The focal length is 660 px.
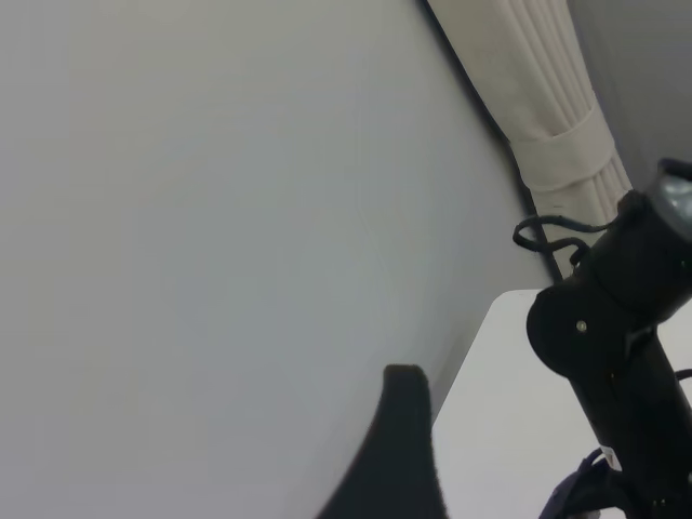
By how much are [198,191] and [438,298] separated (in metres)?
0.472

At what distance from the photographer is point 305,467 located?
786 millimetres

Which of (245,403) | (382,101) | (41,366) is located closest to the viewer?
(41,366)

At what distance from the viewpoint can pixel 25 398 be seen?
53.2 cm

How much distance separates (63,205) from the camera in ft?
1.829

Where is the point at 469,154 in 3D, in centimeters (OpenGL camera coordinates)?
(19.5, 19.1, -111.2)

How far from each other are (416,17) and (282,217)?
43.2 centimetres

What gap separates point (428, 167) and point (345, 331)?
31.4cm

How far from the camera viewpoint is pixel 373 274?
0.897 metres

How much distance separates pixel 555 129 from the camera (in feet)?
3.724

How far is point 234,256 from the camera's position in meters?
0.703

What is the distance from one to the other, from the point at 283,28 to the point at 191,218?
0.264 m

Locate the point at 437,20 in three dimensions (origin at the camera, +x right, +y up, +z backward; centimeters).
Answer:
(13.4, 39.4, -105.9)

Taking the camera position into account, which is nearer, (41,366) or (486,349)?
(41,366)

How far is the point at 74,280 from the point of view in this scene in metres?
0.565

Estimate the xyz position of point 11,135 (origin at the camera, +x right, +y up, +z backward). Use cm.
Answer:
(-26.8, 10.4, -52.5)

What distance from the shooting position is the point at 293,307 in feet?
2.540

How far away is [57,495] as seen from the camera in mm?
556

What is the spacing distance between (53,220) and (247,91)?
263 millimetres

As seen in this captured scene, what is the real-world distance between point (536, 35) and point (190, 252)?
684 millimetres

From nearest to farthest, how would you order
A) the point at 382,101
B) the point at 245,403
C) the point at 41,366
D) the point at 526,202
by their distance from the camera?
the point at 41,366 < the point at 245,403 < the point at 382,101 < the point at 526,202

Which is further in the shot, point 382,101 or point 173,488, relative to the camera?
point 382,101

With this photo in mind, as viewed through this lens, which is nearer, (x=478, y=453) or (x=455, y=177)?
(x=478, y=453)
